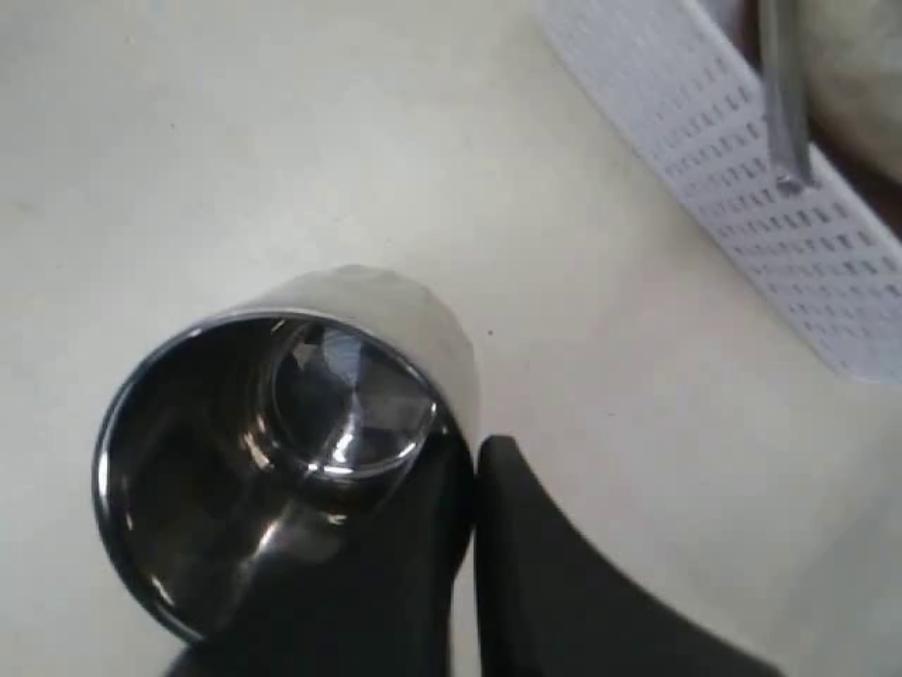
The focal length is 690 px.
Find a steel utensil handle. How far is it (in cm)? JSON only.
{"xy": [782, 85], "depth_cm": 16.9}
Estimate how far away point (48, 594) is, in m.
0.226
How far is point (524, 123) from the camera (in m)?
0.257
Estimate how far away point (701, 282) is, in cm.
26.3
